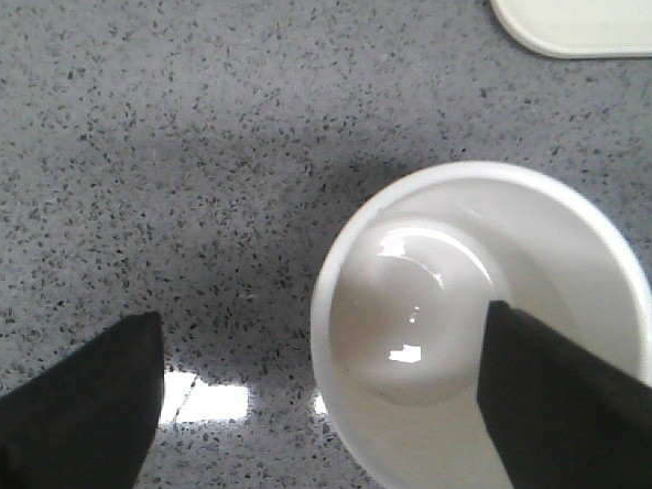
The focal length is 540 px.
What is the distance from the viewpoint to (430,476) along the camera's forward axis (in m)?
0.152

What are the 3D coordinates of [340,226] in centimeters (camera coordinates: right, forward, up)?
(0.6, 23.2, 0.8)

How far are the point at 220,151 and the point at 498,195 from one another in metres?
0.119

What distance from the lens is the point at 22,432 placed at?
0.220 ft

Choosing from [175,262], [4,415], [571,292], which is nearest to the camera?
[4,415]

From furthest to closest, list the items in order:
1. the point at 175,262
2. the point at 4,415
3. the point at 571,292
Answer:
the point at 175,262
the point at 571,292
the point at 4,415

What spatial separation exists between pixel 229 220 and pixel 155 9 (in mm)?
99

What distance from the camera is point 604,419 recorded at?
0.247 feet

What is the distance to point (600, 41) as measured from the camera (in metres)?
0.246

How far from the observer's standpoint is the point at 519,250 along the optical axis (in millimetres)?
198

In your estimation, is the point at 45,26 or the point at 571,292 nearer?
the point at 571,292

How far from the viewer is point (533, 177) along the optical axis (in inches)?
5.97

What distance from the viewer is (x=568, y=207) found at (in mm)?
153

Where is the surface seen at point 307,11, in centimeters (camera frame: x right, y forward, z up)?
(-0.8, 23.9, 10.4)

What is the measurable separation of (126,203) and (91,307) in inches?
1.76

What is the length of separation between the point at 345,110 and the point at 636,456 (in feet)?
0.623

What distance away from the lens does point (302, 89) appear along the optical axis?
235mm

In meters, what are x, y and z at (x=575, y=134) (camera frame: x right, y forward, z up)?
(0.112, 0.243, 0.049)

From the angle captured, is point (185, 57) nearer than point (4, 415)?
No

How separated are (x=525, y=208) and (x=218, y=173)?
126 mm

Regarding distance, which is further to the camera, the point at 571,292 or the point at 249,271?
the point at 249,271

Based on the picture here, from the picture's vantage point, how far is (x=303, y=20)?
0.238 meters

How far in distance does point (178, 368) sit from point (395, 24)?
17.6 centimetres
